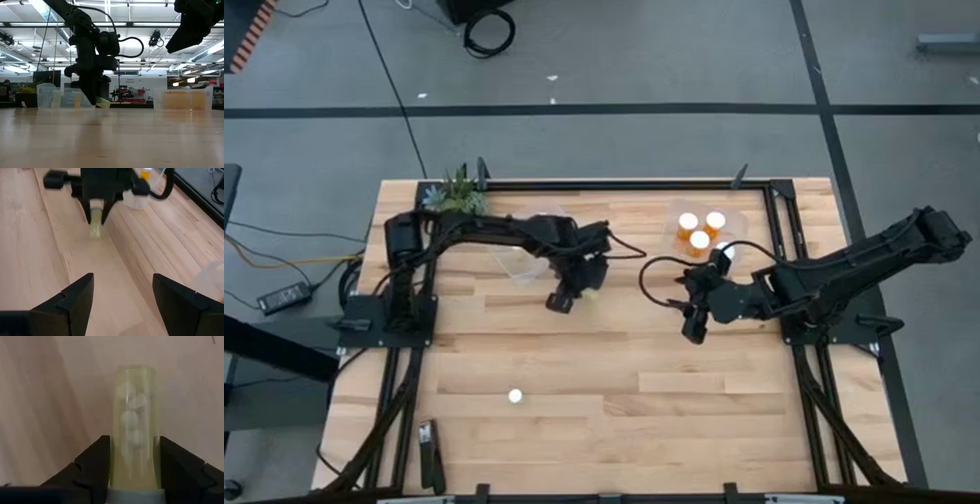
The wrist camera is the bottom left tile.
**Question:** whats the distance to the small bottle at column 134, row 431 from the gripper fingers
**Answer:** I'd put it at 0.018 meters.

